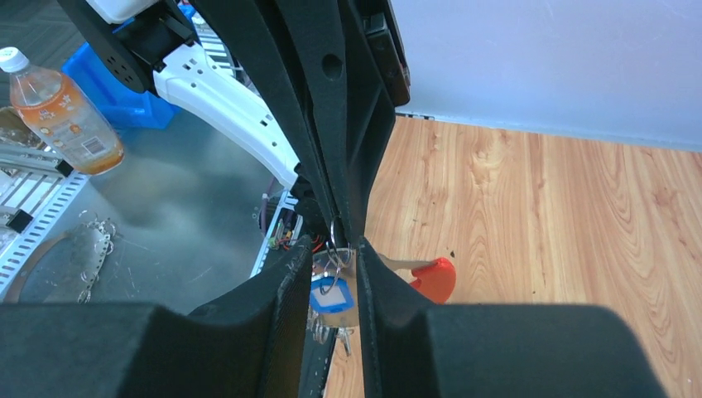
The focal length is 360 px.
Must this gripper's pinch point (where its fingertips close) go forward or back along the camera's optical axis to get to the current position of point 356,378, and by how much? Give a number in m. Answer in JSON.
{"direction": "forward", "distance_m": 0.260}

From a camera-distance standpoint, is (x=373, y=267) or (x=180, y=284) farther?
(x=180, y=284)

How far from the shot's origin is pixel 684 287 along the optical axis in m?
0.450

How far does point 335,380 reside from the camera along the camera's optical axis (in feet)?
1.343

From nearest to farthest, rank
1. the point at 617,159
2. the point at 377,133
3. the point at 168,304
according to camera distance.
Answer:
the point at 377,133 → the point at 168,304 → the point at 617,159

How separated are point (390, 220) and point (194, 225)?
29.4 centimetres

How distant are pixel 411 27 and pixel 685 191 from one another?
0.484 m

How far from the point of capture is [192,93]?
384mm

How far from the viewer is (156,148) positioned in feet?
2.058

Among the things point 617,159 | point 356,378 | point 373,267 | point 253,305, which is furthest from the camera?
point 617,159

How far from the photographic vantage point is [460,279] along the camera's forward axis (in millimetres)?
469

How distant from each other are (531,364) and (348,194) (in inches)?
5.02

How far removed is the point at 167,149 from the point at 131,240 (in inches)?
7.05

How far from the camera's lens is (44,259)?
51.2 centimetres

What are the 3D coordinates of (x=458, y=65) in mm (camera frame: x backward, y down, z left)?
(-608, -225, -189)

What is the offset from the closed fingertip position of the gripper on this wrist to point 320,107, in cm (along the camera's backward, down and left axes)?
(0.4, -5.6, 0.5)

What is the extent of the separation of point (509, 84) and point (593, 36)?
132 mm

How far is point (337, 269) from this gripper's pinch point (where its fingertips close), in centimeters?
2.1

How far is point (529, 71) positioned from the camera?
587 mm

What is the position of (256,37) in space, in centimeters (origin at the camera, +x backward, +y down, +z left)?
(-13.4, -6.0, 3.5)

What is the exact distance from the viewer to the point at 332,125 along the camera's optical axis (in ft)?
0.482

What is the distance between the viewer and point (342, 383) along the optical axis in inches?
16.04

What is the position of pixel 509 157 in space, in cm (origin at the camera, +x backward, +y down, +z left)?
(-58.1, -6.4, -26.5)

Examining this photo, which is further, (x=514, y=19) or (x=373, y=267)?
(x=514, y=19)

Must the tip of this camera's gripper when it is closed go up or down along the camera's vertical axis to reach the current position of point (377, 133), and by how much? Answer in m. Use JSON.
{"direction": "up", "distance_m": 0.052}

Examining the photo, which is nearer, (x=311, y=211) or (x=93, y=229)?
(x=311, y=211)

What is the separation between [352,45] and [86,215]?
581mm
